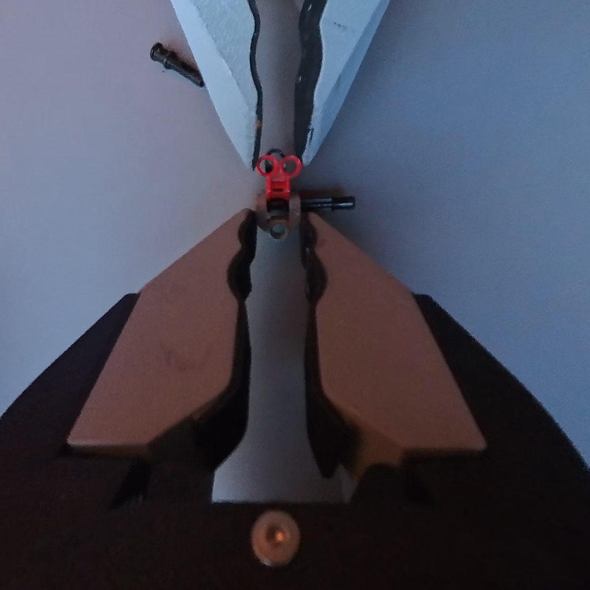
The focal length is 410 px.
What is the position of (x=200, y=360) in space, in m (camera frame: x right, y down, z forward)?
(-0.018, 0.012, 0.079)

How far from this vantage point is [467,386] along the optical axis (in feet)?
0.252

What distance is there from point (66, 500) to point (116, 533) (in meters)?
0.012

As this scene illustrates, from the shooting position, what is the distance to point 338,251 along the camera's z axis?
109 mm

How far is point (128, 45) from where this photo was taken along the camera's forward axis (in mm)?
157

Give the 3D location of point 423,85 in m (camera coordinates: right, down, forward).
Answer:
(0.052, -0.087, 0.158)

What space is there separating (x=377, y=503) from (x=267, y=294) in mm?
102

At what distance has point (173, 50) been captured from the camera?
0.157 metres

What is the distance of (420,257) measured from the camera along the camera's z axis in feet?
0.513

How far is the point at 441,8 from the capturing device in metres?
0.159

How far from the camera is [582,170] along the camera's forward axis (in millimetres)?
158

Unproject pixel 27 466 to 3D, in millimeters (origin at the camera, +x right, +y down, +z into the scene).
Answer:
(-40, 25, 63)

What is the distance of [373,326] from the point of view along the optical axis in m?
0.088

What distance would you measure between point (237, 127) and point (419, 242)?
81mm

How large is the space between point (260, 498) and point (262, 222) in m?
0.099

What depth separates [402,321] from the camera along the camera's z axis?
0.294ft

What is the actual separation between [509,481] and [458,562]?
17 millimetres
